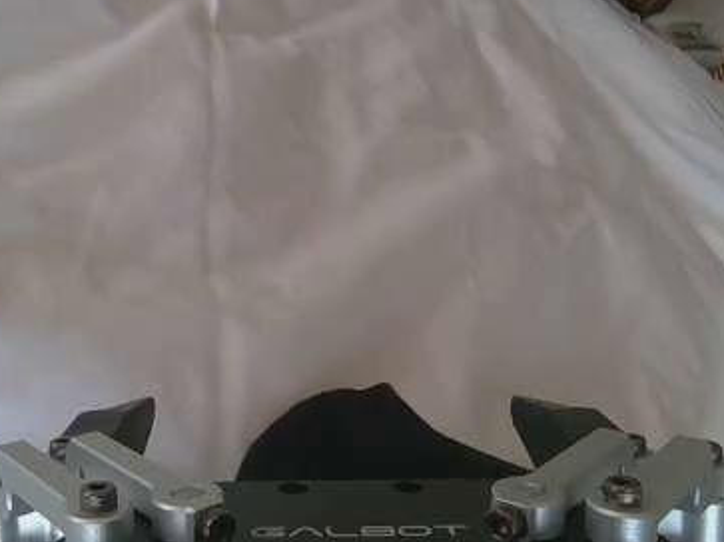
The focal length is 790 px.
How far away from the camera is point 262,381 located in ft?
1.041

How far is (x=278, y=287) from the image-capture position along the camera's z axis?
1.210 ft

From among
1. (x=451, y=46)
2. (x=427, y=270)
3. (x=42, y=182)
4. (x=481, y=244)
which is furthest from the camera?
(x=451, y=46)

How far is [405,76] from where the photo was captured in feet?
2.274

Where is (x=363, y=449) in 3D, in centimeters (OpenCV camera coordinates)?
(0.0, 7.3, 32.6)

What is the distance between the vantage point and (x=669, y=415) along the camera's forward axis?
22.14 inches

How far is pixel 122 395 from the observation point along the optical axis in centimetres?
26.4

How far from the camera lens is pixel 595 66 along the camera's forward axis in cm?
120.1

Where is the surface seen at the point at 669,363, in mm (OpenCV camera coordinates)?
(231, 69, 618)

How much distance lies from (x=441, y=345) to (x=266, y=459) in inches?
6.13

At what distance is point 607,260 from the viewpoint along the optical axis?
67.4cm

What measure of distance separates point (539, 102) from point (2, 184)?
661 millimetres

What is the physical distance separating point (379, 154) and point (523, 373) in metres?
0.185

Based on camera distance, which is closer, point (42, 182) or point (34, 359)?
point (34, 359)

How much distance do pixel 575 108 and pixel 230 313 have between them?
27.58 inches

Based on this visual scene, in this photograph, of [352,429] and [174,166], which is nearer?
[352,429]

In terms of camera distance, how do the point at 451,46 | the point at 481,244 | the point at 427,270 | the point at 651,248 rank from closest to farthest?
1. the point at 427,270
2. the point at 481,244
3. the point at 651,248
4. the point at 451,46

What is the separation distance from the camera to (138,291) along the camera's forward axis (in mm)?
308

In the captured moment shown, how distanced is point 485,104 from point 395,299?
0.402m

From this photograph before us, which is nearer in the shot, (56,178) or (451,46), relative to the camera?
(56,178)

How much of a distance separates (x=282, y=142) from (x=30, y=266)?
22.2cm

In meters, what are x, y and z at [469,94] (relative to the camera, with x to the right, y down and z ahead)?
(0.104, -0.172, 0.768)

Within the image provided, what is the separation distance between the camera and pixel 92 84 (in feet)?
1.293
